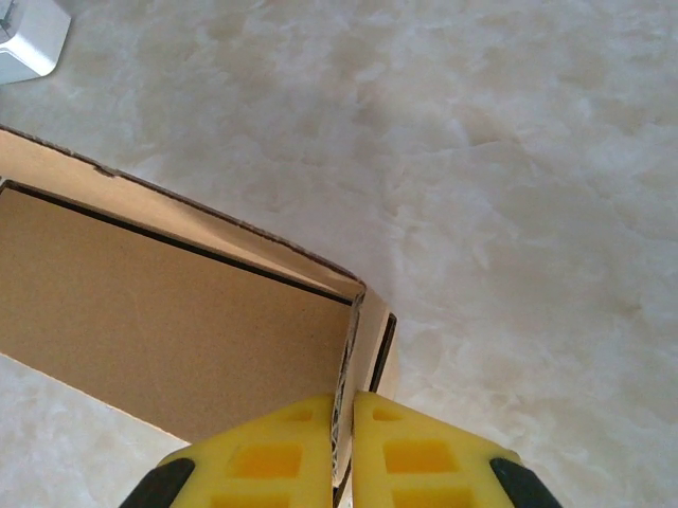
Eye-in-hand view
In the gripper's frame, the box at (154, 302) sits relative to its pointing line, up or down, at 0.8 cm up.
Measured left/right from the fingertips, the box at (154, 302) sits 5.4 cm to the left.
